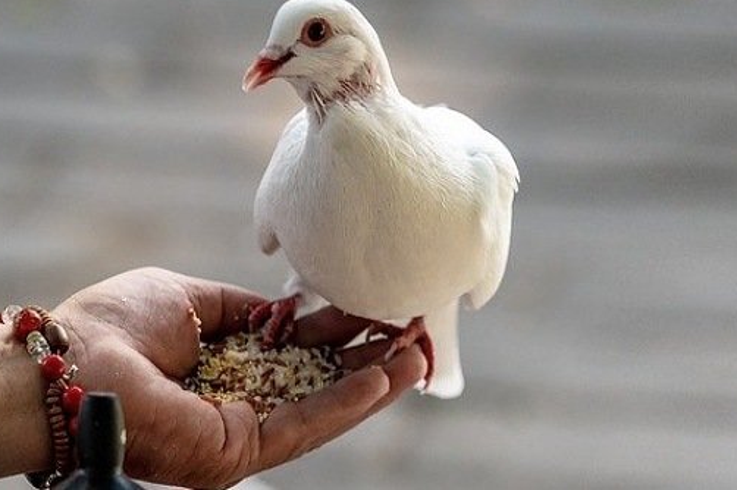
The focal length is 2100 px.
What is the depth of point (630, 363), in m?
1.188
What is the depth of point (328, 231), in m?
0.806
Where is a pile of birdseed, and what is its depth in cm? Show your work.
Pixel: (260, 373)
Endpoints: (184, 382), (341, 371)
Span in the image = sqrt((341 - 184)^2 + (382 - 371)^2) = 157 px
Real span: about 6.7 cm
Distance from the camera = focal length * real span / span in the image = 2100 * 6.7 / 157 = 89.6 cm
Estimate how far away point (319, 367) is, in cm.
90.8
